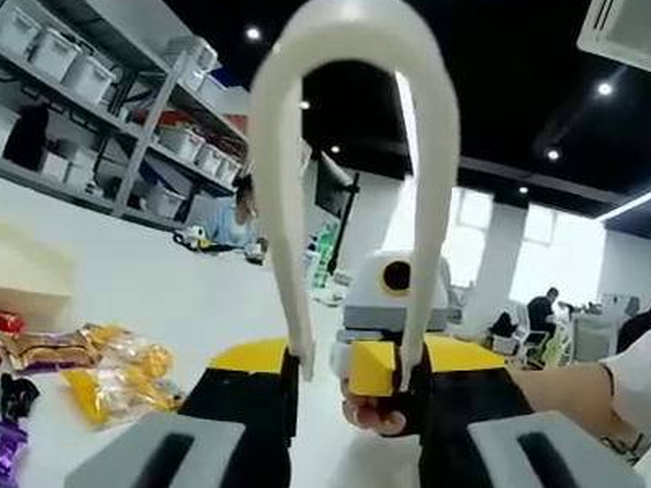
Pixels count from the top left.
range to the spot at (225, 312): 0.56 m
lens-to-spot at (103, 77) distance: 1.71 m
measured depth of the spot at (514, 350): 4.05 m
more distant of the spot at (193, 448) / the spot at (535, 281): the spot at (535, 281)
